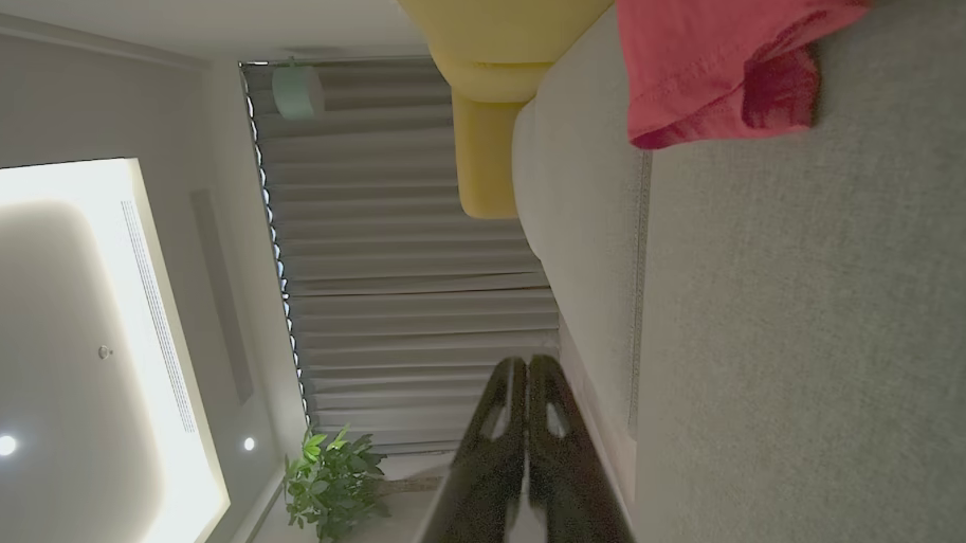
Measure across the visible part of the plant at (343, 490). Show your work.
Actual size ≈ 59.8 cm
Opposite edges: (286, 500), (379, 485)
Size in pixels = √((379 - 286)² + (500 - 485)²) = 94 px
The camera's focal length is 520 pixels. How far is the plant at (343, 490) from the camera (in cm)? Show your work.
Depth = focal length × actual size / size in pixels = 520 × 59.8 / 94 = 330.8 cm
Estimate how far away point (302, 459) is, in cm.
354.8
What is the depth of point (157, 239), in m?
2.883
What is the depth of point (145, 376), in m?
2.906
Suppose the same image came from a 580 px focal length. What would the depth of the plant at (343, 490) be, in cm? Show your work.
Depth = focal length × actual size / size in pixels = 580 × 59.8 / 94 = 369.0 cm
